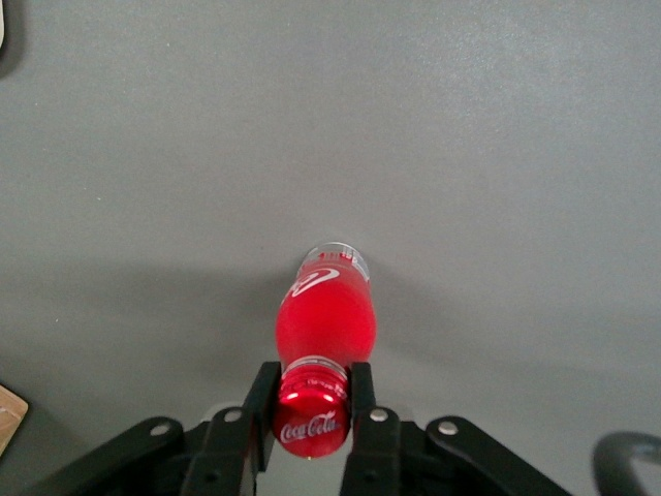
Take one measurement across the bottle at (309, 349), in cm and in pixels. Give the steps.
Real size ≈ 4.3 cm
Edge pixels: (277, 348), (370, 351)
Size in pixels = sqrt((370 - 277)^2 + (351 - 348)^2) = 93 px
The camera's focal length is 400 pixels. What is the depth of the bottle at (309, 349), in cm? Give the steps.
Depth = focal length * real size / size in pixels = 400 * 4.3 / 93 = 18.5 cm
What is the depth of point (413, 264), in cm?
30.4
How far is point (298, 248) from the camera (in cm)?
30.6
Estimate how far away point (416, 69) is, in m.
0.28
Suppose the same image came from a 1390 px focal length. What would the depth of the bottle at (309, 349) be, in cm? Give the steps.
Depth = focal length * real size / size in pixels = 1390 * 4.3 / 93 = 64.3 cm
